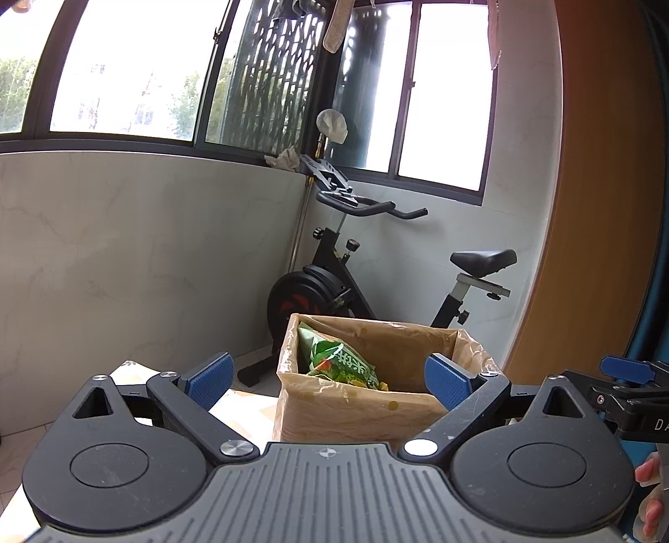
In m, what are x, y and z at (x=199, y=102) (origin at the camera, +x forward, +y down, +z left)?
(1.113, -0.797, 0.584)

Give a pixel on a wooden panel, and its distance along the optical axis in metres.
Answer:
[593, 209], 0.507 metres

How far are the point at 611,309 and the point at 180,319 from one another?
144.0 centimetres

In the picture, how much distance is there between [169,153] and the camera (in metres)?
1.058

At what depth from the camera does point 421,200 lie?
1332 millimetres

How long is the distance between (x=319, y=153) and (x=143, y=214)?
1015mm

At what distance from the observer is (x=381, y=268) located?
4.889 ft

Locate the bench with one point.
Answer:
[242,410]

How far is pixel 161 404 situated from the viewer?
7.7 centimetres

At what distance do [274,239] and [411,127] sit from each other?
89.8 centimetres

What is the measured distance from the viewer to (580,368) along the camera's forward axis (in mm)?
565

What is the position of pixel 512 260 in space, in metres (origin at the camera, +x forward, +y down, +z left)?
(0.881, -0.085, -0.545)

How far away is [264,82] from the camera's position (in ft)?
4.665

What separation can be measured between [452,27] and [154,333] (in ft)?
6.830

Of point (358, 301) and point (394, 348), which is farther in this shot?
point (358, 301)

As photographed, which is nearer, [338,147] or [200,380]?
[200,380]

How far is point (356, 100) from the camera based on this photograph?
1.606 meters

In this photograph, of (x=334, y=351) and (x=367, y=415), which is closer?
(x=367, y=415)

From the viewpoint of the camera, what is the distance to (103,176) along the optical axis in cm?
79.2
